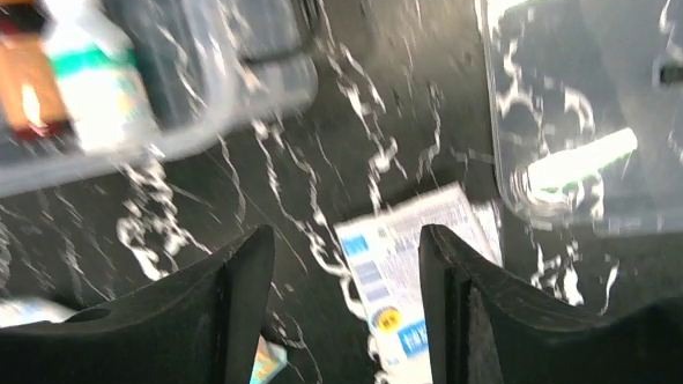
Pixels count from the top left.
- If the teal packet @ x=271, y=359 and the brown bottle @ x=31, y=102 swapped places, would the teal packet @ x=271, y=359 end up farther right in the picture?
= no
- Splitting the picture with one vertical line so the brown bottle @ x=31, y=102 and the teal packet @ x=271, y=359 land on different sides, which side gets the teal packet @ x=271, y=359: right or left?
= right
